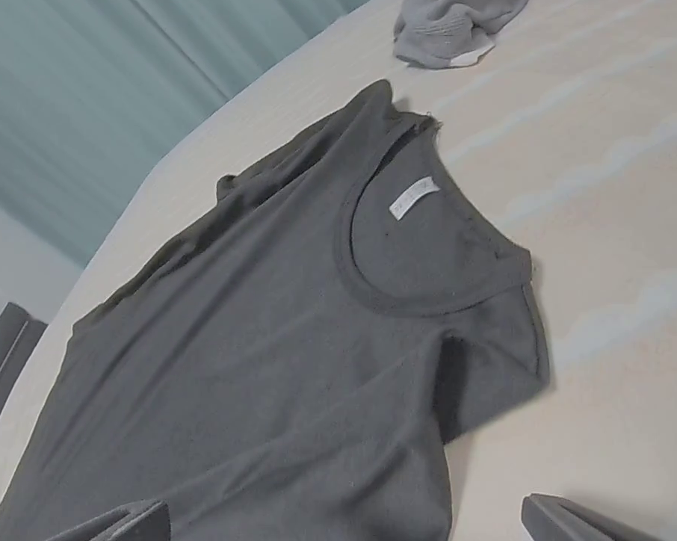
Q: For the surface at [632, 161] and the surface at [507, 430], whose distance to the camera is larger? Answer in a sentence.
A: It would be the surface at [632, 161].
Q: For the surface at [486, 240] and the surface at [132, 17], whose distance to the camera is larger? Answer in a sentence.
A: It would be the surface at [132, 17].
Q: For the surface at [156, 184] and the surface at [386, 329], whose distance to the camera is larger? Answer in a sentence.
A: It would be the surface at [156, 184].
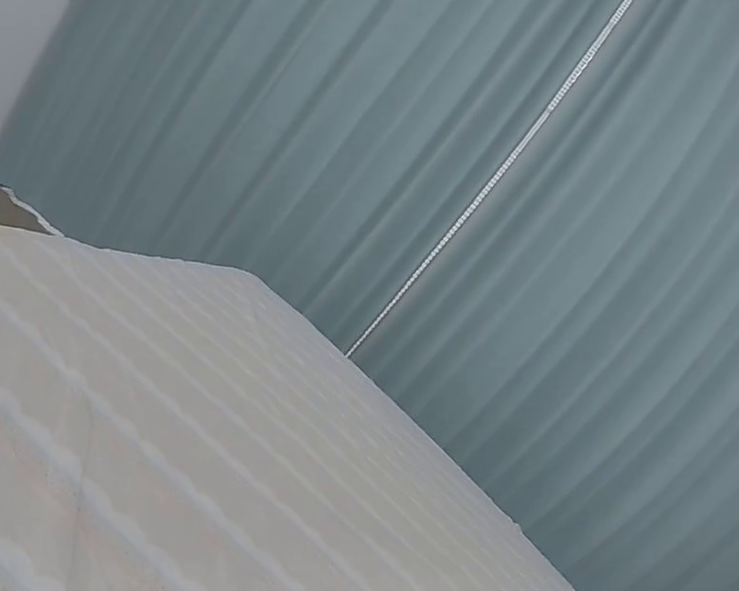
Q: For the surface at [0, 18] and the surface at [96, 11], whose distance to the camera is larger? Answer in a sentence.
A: It would be the surface at [96, 11].
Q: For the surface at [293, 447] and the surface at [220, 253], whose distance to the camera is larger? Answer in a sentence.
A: It would be the surface at [220, 253].
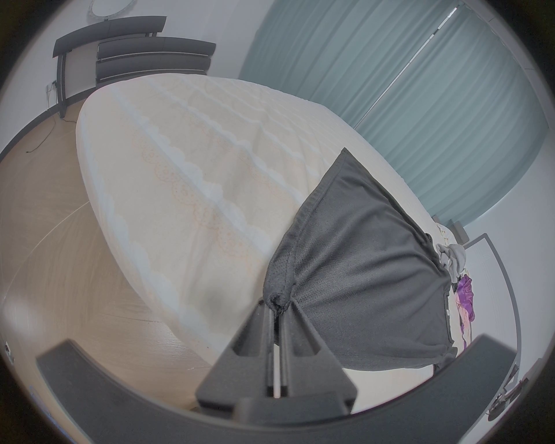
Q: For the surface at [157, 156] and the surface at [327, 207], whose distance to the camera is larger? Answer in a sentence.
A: It would be the surface at [327, 207].
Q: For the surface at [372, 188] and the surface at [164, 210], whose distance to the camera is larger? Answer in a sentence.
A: It would be the surface at [372, 188].
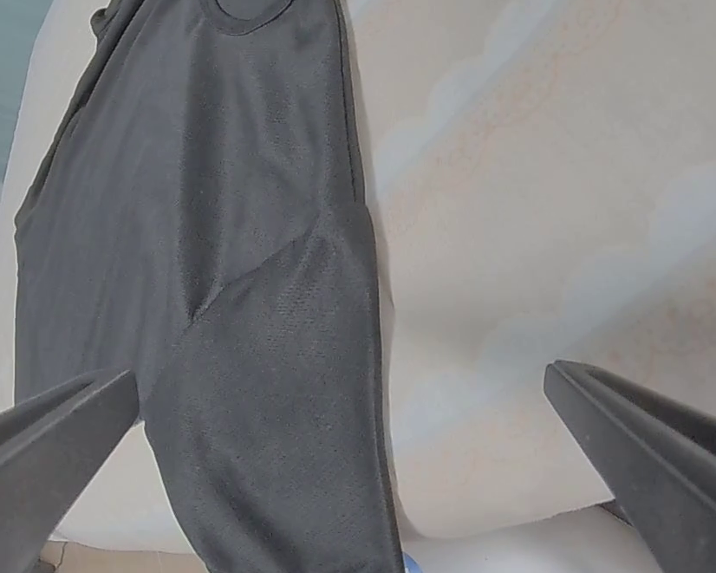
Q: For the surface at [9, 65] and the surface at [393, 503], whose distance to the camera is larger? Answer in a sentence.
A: It would be the surface at [9, 65].
